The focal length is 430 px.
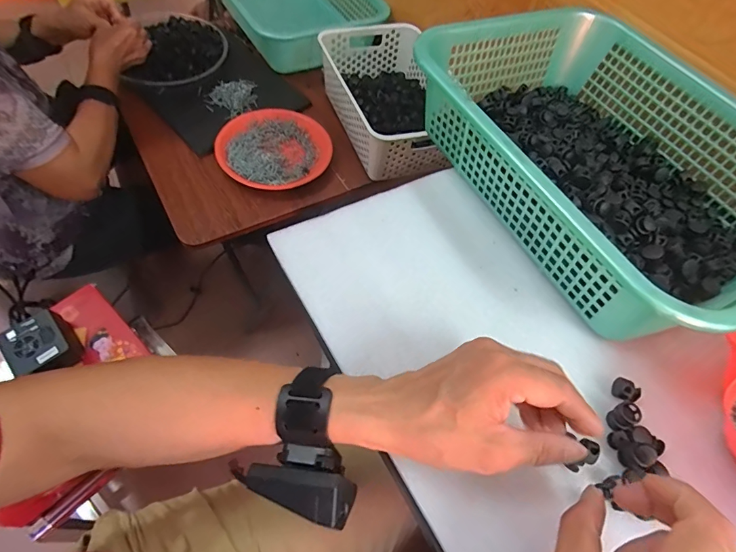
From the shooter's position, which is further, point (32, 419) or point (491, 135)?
point (491, 135)

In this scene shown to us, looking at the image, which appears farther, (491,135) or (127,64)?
(127,64)

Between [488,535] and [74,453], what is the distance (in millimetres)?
280

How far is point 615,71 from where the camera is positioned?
541mm

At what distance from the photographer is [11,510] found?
23.36 inches

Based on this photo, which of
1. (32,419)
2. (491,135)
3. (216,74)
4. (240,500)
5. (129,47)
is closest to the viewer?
(32,419)

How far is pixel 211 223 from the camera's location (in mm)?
657

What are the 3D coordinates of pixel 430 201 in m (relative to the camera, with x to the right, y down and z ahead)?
(0.066, -0.079, 0.451)

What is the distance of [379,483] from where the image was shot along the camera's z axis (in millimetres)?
465

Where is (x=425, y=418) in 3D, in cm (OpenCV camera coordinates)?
(3.5, 8.7, 26.0)

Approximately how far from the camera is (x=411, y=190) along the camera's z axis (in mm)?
455

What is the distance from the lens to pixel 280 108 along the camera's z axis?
80.9 cm

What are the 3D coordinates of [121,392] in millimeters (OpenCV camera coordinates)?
(-164, 77, 283)

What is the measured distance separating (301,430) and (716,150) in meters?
0.525

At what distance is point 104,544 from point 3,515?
323mm

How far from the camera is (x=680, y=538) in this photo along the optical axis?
8.10 inches

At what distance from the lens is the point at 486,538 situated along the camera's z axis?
0.293 meters

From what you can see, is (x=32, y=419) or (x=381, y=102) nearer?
(x=32, y=419)

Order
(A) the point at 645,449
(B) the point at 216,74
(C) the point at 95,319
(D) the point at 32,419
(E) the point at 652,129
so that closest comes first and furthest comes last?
(D) the point at 32,419
(A) the point at 645,449
(E) the point at 652,129
(C) the point at 95,319
(B) the point at 216,74

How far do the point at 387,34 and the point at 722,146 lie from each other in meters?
0.633

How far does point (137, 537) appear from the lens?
1.345ft

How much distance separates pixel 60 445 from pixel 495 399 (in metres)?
0.269

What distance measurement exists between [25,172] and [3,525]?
1.609ft
